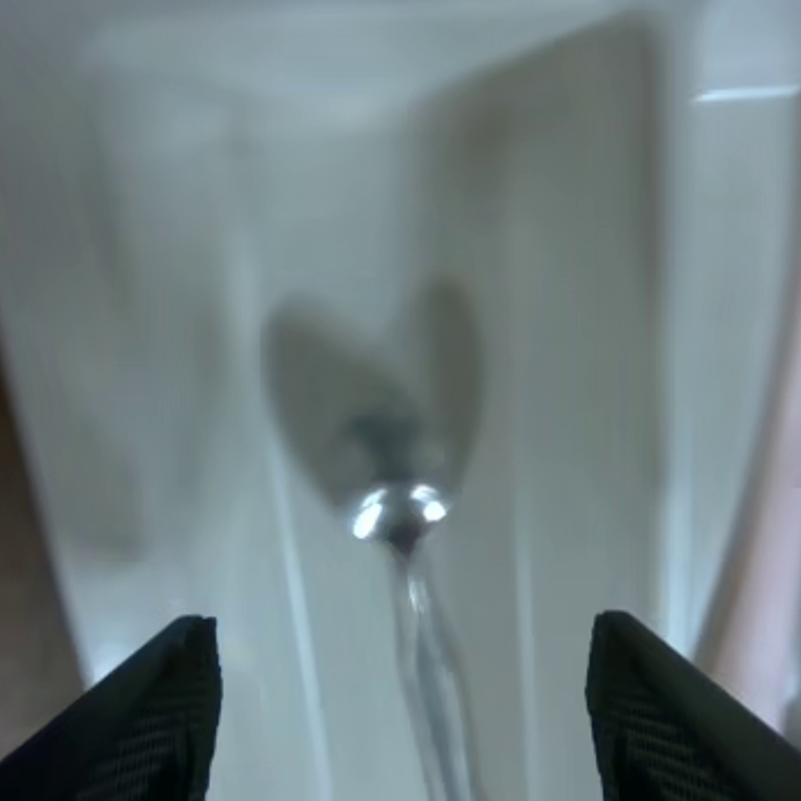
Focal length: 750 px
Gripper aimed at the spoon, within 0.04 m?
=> Yep.
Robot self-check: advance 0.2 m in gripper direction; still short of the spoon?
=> Nope.
